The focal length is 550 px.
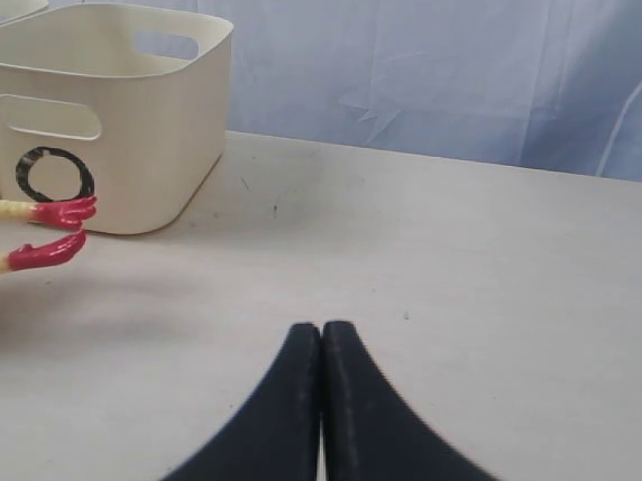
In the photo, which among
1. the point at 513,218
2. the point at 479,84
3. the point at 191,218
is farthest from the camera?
the point at 479,84

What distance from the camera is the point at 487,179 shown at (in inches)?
25.34

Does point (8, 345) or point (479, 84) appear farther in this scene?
point (479, 84)

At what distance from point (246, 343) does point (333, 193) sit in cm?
24.0

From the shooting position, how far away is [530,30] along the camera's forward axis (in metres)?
0.69

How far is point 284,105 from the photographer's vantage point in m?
0.80

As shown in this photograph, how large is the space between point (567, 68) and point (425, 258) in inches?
15.14

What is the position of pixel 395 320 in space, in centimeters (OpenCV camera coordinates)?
(5.7, 6.0, 42.3)

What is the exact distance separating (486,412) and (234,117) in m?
0.60

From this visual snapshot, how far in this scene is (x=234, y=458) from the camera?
0.07 m

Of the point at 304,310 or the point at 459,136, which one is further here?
the point at 459,136

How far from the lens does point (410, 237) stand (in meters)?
0.52

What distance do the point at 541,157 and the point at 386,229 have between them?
1.173ft

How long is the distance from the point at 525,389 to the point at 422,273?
13.2 centimetres

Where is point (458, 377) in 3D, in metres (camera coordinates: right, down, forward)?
(0.093, 0.092, 0.381)

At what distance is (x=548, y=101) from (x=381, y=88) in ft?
0.73

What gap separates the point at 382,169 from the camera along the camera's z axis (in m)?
0.64

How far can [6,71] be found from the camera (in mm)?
387

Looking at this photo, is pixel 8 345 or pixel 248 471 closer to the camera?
pixel 248 471

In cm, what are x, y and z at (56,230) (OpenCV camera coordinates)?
(-22.7, -0.9, 47.8)

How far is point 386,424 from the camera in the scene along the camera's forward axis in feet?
0.26

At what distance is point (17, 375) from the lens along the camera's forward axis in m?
0.35

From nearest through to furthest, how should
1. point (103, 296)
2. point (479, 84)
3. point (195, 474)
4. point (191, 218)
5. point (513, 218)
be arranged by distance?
point (195, 474)
point (103, 296)
point (191, 218)
point (513, 218)
point (479, 84)
